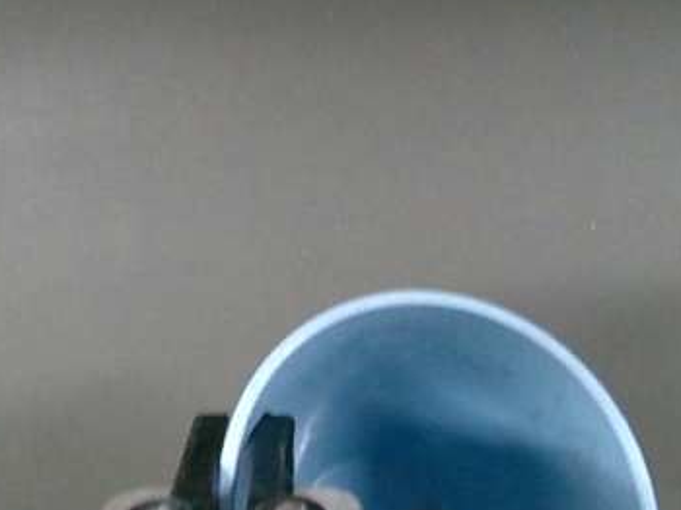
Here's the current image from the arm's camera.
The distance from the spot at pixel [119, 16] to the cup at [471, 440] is 0.280 m.
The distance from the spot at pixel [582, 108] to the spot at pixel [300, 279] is 0.165 m.
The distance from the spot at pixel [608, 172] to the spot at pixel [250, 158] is 0.179 m.
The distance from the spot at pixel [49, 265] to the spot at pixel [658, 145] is 0.312 m.
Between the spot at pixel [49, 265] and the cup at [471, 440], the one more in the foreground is the cup at [471, 440].
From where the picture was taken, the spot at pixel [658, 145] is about 0.385 m away.
